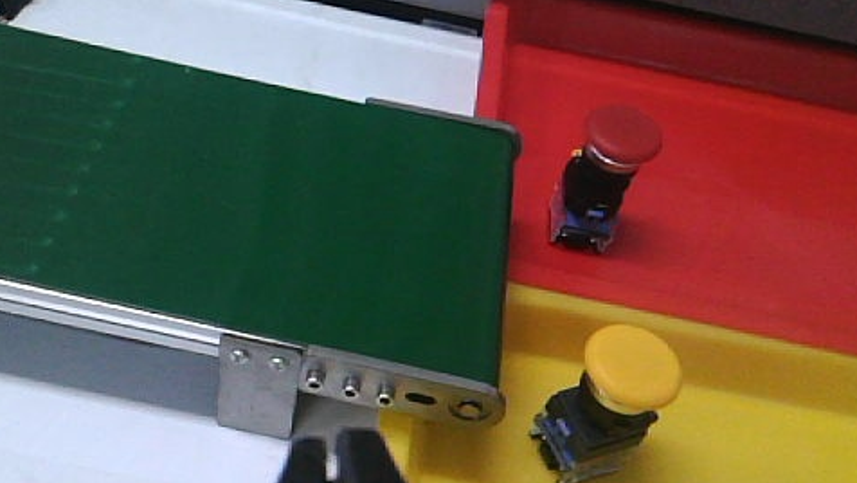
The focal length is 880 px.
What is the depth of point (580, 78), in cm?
57.8
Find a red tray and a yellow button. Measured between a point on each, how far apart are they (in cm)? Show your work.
Red tray: pixel (766, 224), depth ≈ 51.1 cm
Yellow button: pixel (631, 364), depth ≈ 34.5 cm
Offset in the image plane ≈ 14.6 cm
Depth offset = 51.1 − 34.5 = 16.6 cm
Straight-line distance = √(offset in the image plane² + depth offset²) = √(14.6² + 16.6²) = 22.1 cm
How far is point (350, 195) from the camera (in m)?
0.396
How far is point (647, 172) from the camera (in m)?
0.529
